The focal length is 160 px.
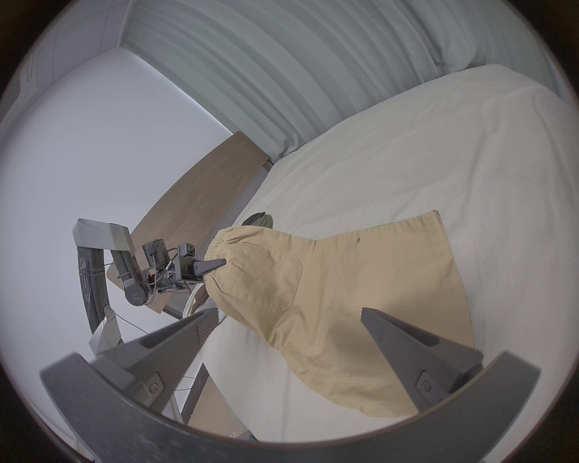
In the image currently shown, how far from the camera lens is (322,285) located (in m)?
0.265

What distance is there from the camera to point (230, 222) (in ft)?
3.586

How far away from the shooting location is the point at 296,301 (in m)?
0.278

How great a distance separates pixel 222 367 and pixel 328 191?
561mm

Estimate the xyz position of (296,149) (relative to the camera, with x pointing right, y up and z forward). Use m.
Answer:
(0.065, 0.715, 1.261)

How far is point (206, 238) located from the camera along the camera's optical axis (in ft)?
3.109

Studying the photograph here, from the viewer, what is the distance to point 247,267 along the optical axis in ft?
1.001

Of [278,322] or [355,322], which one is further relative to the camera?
[278,322]

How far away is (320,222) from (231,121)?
134.4 cm

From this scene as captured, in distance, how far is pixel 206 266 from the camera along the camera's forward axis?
30.1cm

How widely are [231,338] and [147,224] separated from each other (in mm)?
851

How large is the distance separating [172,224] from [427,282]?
1.121 metres

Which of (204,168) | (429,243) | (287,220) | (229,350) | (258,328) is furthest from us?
(204,168)

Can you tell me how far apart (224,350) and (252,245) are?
28.8 cm

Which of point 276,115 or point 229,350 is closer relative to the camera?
point 229,350

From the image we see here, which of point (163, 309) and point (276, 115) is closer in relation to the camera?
point (163, 309)

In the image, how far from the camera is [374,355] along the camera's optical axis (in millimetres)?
137

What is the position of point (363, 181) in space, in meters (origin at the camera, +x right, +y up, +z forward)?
(0.196, 0.133, 0.375)

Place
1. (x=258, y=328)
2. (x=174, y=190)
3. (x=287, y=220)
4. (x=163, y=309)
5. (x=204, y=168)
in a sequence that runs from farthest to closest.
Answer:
(x=204, y=168) → (x=174, y=190) → (x=163, y=309) → (x=287, y=220) → (x=258, y=328)

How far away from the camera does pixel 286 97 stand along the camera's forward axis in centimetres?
93.9

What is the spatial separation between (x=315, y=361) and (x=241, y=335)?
0.742ft

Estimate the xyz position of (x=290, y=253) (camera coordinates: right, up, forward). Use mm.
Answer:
(3, -47, 338)

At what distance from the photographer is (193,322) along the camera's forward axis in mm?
67
